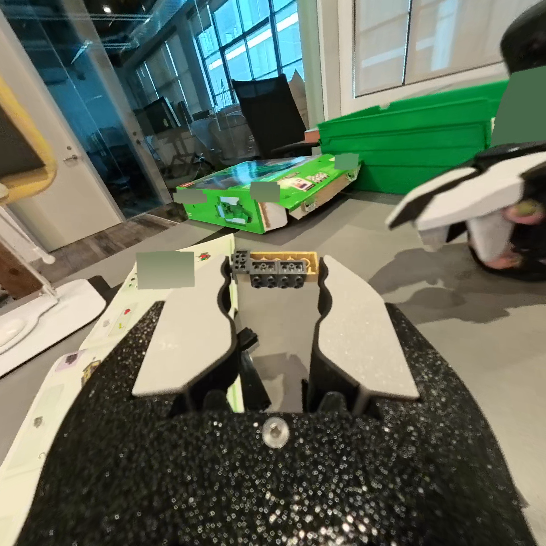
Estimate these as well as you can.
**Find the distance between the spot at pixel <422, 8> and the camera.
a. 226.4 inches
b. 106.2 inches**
b

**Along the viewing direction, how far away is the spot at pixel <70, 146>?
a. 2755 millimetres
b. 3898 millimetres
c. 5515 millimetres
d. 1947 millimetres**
a

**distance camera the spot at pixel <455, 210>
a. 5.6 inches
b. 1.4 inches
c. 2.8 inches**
a

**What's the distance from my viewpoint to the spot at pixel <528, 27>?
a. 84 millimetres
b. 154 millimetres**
b

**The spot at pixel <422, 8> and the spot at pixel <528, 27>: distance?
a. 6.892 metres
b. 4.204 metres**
b

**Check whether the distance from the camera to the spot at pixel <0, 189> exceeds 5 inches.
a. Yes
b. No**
a

